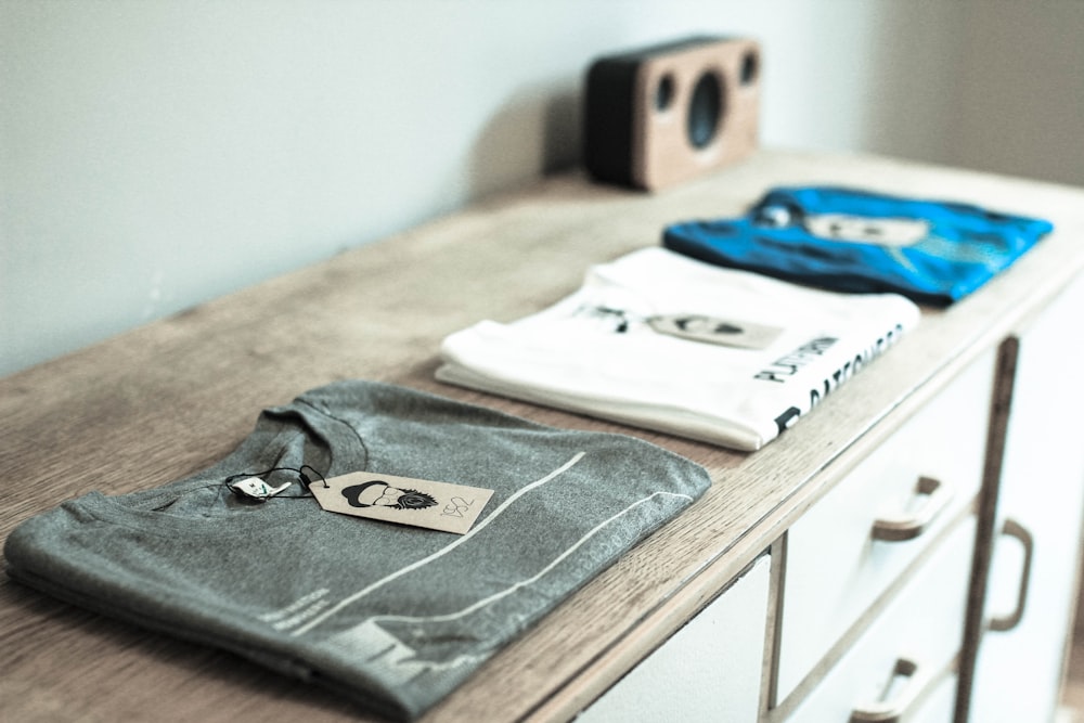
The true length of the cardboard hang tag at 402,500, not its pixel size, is 0.1 metres.
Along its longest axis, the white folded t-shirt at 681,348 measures 0.3 metres.
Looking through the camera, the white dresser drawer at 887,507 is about 1.3 metres away.
